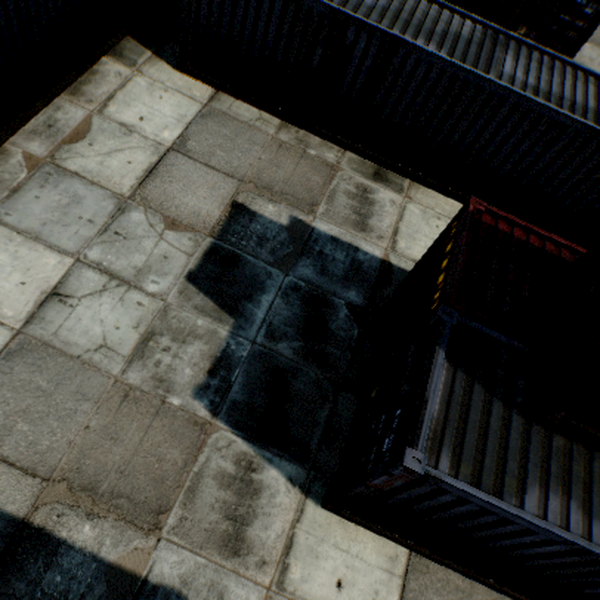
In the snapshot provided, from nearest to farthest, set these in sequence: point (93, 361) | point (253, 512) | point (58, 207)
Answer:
1. point (253, 512)
2. point (93, 361)
3. point (58, 207)

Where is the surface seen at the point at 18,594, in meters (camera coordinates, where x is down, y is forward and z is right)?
(4.18, 5.98, -4.00)

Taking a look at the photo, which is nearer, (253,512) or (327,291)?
(253,512)

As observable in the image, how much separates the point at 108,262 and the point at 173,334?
210cm

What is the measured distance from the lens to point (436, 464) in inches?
230

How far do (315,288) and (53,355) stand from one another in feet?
18.1

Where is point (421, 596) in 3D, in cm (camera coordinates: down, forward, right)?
(495, 765, 201)

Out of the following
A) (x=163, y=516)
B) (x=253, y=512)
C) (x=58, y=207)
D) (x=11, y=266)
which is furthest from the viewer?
(x=58, y=207)

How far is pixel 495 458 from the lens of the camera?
242 inches

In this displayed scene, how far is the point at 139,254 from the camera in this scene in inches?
384

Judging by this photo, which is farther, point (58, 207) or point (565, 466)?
point (58, 207)

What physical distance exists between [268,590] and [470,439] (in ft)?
12.8

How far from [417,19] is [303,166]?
162 inches

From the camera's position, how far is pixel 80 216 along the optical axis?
985 cm

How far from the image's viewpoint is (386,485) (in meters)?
6.22

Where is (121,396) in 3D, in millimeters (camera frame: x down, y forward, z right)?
(1727, 7988, -3171)

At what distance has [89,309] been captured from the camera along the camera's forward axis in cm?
873

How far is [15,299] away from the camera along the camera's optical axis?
8409mm

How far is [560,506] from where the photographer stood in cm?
605

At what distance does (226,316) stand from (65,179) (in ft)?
15.8

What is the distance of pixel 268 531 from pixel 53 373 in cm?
460

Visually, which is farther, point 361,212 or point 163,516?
point 361,212

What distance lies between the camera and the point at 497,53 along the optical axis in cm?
1230
